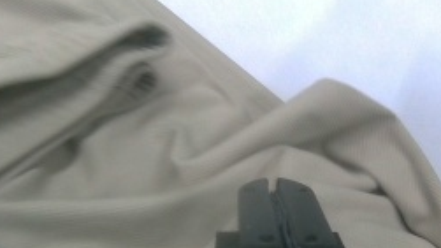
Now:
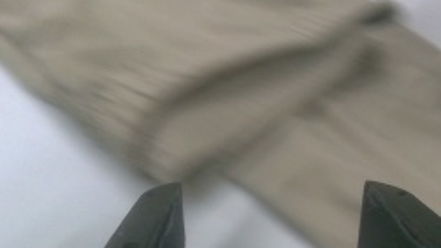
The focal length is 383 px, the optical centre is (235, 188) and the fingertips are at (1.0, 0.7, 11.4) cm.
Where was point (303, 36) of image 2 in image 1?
[39, 63]
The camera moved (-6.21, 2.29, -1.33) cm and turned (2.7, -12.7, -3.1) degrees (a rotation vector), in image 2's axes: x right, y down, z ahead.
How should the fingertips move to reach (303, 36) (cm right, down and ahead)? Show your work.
Same point in image 1: (39, 63)
Lens distortion: small
Corrected for the turn = (39, 63) rotated by (-2.7, 12.7, 3.1) degrees = (144, 84)
Parallax in x = 144 − 303 = -159 px
Pixels from centre = 144 − 235 = -91 px
Depth = (focal length × move right − pixels from centre × move ahead) / parallax = (383 × (-6.21) − (-91) × (-1.33)) / (-159) = (-2378.43 − 121.03) / (-159) = -2499.46 / (-159) = 15.7 cm
Right of the camera = (x − centre x) × depth / focal length = (303 − 235) × 15.7 / 383 = 2.8 cm
Down from the camera = (y − centre y) × depth / focal length = (36 − 188) × 15.7 / 383 = -6.2 cm
From the fingertips = (right, down, depth) − fingertips = (2.8, -6.2, 15.7) − (1.0, 0.7, 11.4) = (1.8, -6.9, 4.3) cm
If I closed now, would that point be between the fingertips? no
